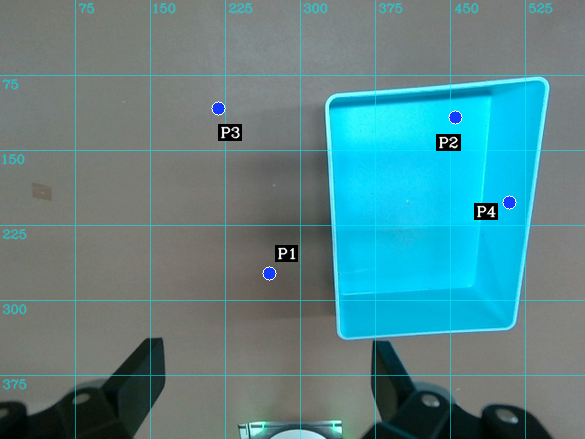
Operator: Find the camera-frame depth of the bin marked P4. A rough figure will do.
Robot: approximately 46 cm
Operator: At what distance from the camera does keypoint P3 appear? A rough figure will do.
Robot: approximately 49 cm
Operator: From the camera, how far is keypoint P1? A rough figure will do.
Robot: approximately 57 cm
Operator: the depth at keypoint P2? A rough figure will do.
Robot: approximately 48 cm
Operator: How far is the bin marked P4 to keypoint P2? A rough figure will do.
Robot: approximately 13 cm
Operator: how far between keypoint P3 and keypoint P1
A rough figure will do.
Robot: approximately 26 cm
